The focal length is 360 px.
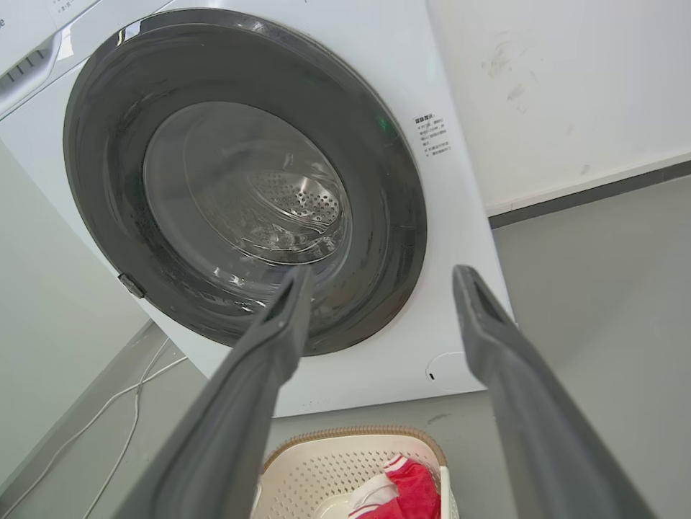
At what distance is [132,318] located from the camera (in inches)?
56.08

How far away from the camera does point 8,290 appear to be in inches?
43.94

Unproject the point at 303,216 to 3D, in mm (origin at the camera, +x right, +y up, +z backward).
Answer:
(-66, 67, -562)

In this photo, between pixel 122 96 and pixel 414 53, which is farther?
pixel 122 96

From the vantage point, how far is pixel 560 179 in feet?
3.124

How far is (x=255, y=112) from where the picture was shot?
1.475ft

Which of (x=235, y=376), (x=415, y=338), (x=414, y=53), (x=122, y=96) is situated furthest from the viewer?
(x=415, y=338)

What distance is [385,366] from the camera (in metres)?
0.640

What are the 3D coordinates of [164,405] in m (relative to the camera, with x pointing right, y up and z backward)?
(-0.542, -0.437, -1.104)

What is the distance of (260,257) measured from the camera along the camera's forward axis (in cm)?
62.0

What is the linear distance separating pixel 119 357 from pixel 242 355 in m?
1.542

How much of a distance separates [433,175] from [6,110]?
0.581 m

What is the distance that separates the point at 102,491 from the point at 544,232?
1.345m

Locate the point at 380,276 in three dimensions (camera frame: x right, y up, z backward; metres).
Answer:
(0.047, -0.023, -0.487)

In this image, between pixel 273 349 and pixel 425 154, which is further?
pixel 425 154

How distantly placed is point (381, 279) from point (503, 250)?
63.2 centimetres

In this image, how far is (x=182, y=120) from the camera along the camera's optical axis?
1.532 ft

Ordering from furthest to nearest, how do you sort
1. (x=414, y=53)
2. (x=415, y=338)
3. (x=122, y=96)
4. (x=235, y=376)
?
(x=415, y=338), (x=122, y=96), (x=414, y=53), (x=235, y=376)

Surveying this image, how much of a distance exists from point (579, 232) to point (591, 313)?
11.78 inches

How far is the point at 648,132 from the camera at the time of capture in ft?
2.763

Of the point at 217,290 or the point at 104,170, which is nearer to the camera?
the point at 104,170

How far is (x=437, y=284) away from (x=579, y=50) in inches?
28.83

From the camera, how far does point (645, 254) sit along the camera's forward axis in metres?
0.743
